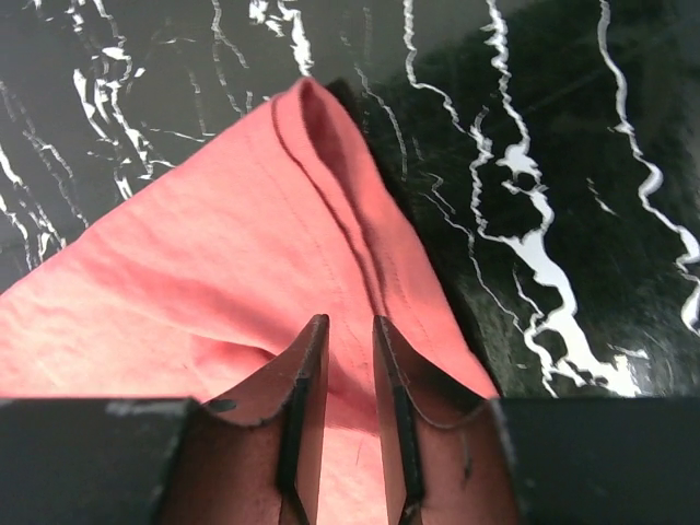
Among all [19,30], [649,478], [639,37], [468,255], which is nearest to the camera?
[649,478]

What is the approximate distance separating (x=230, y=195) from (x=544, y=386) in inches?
5.66

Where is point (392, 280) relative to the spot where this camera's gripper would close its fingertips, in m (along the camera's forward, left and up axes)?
(0.014, -0.016, 0.014)

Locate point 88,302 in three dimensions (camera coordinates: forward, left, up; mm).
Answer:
(266, 167, -22)

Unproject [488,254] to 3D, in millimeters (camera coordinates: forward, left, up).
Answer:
(149, -47, 4)

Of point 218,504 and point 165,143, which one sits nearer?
point 218,504

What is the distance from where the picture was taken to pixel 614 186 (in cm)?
12.5

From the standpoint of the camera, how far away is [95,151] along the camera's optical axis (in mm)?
224

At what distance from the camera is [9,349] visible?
0.35 m

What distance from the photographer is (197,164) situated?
0.590ft

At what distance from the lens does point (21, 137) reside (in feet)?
0.82

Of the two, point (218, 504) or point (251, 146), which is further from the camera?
point (251, 146)

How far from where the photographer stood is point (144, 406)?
0.03 metres

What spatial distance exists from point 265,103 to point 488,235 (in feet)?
0.30

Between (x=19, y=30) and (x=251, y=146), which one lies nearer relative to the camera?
(x=251, y=146)

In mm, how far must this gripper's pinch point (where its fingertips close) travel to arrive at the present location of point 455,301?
42

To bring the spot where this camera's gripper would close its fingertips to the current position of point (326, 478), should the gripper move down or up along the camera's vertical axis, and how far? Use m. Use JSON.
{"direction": "down", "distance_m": 0.095}

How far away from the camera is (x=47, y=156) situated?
245 mm

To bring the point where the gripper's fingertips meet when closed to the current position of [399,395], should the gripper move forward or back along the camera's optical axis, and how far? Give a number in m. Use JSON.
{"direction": "back", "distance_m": 0.069}

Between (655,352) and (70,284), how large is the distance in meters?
0.30

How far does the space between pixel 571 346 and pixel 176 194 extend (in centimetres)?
17.3

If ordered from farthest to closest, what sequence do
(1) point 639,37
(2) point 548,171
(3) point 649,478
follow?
(2) point 548,171 → (1) point 639,37 → (3) point 649,478

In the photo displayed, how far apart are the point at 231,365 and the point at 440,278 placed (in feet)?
0.39

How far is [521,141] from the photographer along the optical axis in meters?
0.13

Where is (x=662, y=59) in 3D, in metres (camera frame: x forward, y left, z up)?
(0.109, -0.080, 0.054)

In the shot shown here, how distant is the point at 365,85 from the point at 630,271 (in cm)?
10.5

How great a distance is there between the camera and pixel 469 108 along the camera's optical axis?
13.5cm
